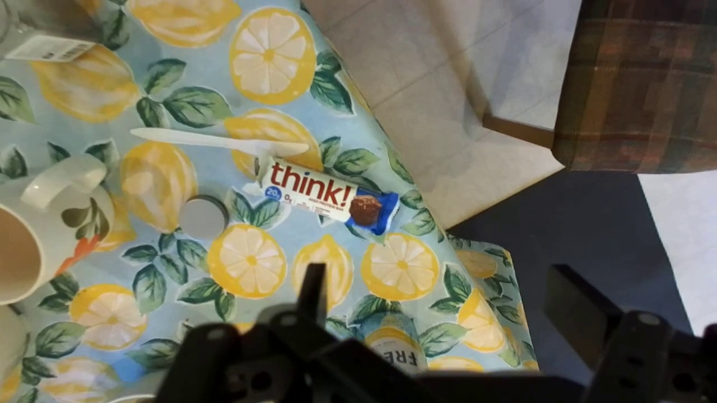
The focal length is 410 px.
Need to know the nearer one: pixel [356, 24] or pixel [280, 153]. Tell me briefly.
Pixel [280, 153], I think.
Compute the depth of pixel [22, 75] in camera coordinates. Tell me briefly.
That's 0.341 meters.
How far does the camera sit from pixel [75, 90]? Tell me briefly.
0.347 meters from the camera.
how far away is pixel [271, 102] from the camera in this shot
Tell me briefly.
About 0.359 meters from the camera.
